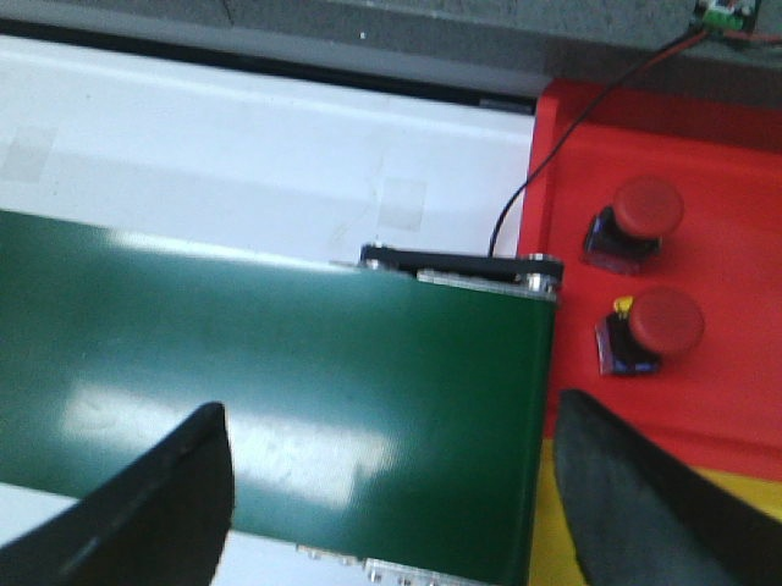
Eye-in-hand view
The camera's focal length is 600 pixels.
**State the lateral offset of the red button at pixel (648, 204) with respect to the gripper tips. I need it in mm.**
Right 140 mm

**how far to the red tray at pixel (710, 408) from the fingertips
I need it in mm.**
About 306 mm

**Distance the end effector must still advance to draw even with the red button at pixel (648, 204)? I need it in mm.**
About 221 mm

